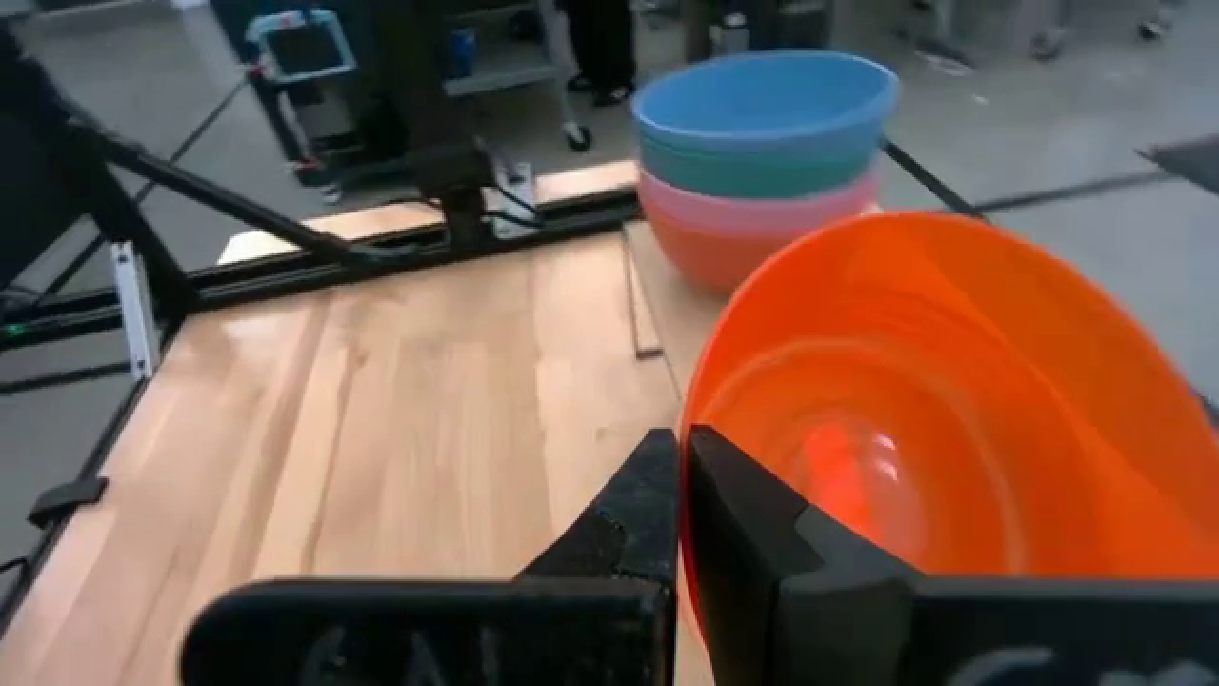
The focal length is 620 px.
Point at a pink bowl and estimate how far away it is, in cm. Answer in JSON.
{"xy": [713, 216], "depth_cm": 34.8}
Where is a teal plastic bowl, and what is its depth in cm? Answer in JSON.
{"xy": [726, 174], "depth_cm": 33.0}
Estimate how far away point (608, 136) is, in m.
3.01
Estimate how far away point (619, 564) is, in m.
0.06
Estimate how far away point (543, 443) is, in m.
0.54
